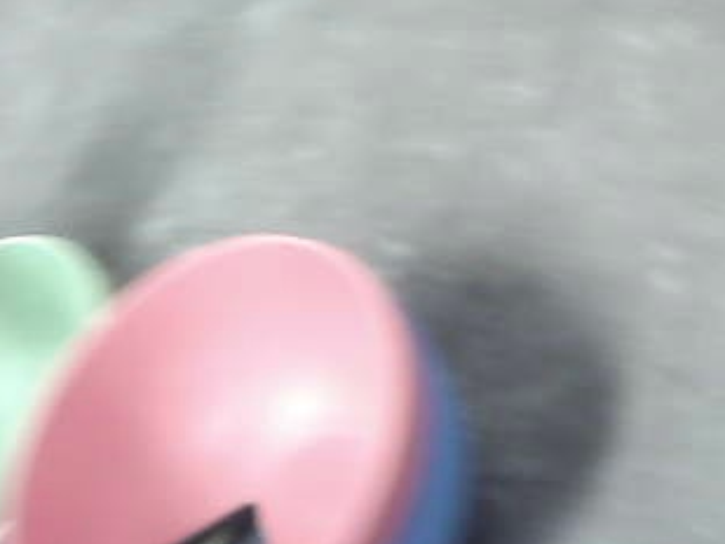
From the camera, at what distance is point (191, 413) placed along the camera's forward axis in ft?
1.328

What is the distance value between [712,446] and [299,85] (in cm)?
29.4

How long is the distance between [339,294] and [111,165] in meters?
0.276

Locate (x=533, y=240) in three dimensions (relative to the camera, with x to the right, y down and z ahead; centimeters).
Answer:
(6.7, -1.3, 41.3)

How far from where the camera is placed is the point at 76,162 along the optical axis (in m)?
0.609

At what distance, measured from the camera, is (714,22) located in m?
0.417

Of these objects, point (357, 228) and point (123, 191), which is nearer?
point (357, 228)

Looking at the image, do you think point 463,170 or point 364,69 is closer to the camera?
point 463,170

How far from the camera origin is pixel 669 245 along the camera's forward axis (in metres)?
0.377

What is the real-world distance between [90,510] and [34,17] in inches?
16.86

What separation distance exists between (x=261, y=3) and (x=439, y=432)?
1.146 ft

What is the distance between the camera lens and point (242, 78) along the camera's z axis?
0.567m

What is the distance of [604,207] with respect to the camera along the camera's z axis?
0.402 m

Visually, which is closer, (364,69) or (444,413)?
(444,413)

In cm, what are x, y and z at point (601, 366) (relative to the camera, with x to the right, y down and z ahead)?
(8.5, 3.4, 36.9)

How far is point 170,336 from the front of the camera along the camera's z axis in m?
0.393

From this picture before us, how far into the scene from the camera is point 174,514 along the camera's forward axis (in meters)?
0.395

